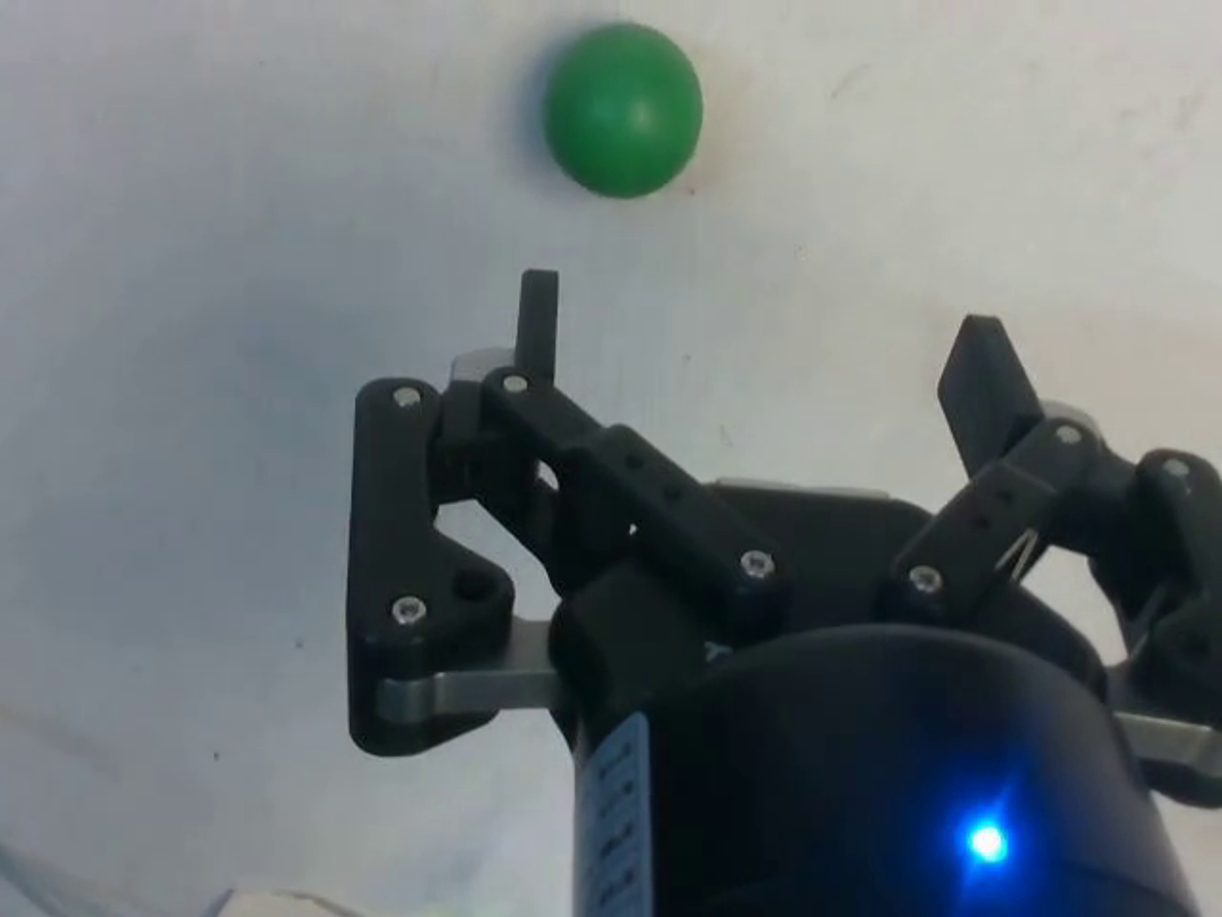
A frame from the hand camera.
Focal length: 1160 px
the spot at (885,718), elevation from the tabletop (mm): 253
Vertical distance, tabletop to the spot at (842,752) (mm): 257
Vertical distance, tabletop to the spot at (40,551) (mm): 0
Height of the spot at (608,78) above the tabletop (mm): 34
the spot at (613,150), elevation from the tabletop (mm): 38
